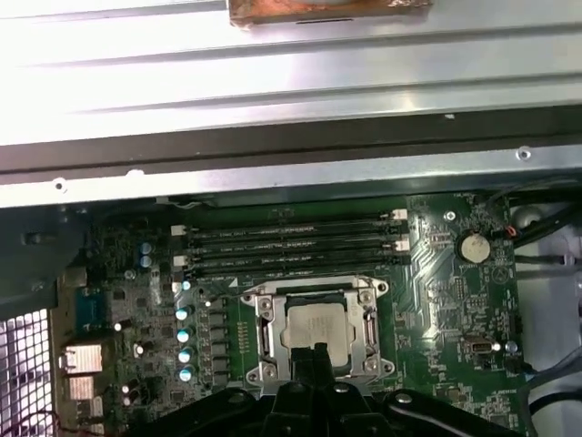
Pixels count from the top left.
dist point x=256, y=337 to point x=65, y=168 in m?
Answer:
~0.178 m.
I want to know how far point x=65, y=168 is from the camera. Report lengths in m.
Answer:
~0.106 m.
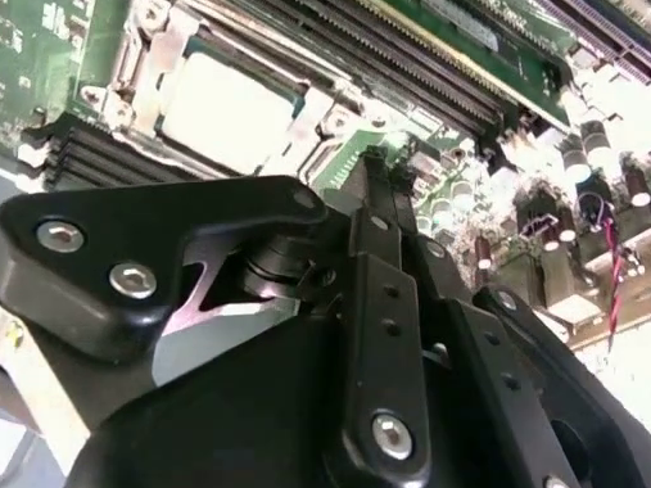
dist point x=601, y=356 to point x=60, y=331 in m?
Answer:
~0.193 m.
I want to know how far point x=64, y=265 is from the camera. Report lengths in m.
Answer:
~0.070 m.
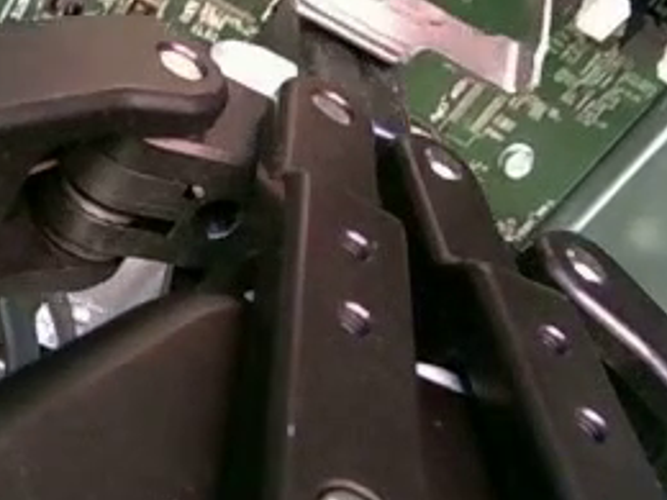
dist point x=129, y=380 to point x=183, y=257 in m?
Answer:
~0.041 m.
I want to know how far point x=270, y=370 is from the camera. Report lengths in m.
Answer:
~0.076 m.
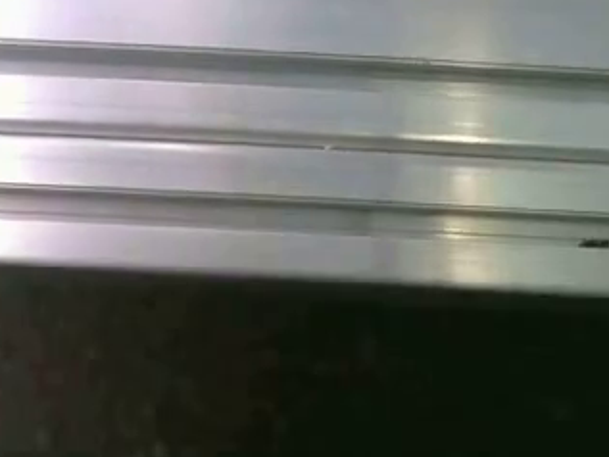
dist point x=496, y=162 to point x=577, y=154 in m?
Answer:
~0.023 m.
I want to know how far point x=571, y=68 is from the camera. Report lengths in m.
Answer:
~0.229 m.
